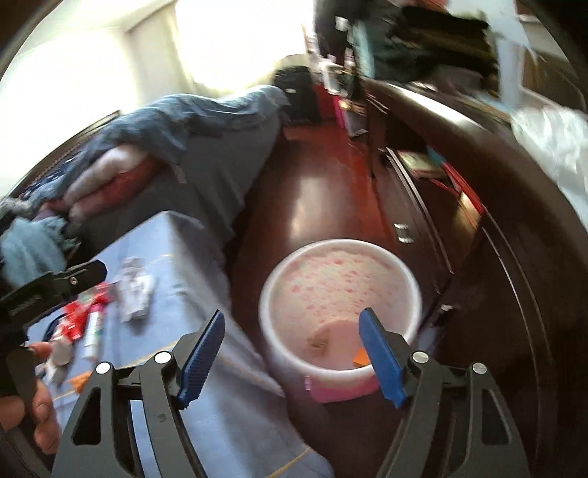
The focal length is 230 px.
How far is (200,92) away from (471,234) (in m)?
3.339

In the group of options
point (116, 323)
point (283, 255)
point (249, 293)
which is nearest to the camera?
point (116, 323)

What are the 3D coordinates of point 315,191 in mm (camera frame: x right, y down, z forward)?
(147, -362, 1301)

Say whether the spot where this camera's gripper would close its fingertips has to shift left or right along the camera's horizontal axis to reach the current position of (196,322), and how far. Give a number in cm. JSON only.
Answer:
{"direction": "left", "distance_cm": 11.4}

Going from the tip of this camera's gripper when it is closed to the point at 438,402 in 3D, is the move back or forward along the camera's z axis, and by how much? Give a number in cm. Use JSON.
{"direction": "back", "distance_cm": 8.4}

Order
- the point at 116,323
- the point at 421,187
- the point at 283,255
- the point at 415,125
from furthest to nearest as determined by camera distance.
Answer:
the point at 283,255, the point at 421,187, the point at 415,125, the point at 116,323

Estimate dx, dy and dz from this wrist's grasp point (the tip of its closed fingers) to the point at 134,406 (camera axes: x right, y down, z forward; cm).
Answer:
(-16.1, 12.2, 1.8)

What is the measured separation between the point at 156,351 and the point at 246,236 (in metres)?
0.943

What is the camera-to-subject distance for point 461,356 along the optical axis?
0.885ft

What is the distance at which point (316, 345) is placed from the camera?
0.478m

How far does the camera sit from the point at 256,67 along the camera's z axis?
82.24 inches

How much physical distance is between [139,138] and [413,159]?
830 mm

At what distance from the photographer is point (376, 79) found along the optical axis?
2.057 ft

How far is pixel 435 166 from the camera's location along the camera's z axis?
58.0 cm

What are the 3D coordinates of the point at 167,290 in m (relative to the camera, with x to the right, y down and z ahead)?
(-0.156, 0.048, 0.253)

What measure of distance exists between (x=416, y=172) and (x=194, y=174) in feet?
2.341

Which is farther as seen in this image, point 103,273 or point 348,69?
point 348,69

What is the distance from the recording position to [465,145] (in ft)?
0.737

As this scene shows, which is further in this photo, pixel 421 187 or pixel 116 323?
pixel 421 187

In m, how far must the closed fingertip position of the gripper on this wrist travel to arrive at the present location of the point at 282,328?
0.231

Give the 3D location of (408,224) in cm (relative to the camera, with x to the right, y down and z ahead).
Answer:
(35.7, -8.4, 61.2)

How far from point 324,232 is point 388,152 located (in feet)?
1.558

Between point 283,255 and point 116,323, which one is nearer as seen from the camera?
point 116,323

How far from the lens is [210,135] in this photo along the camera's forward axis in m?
0.743

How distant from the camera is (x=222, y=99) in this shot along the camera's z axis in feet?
2.967

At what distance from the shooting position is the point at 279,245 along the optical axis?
3.395 feet

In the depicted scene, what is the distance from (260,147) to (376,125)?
72.0 centimetres
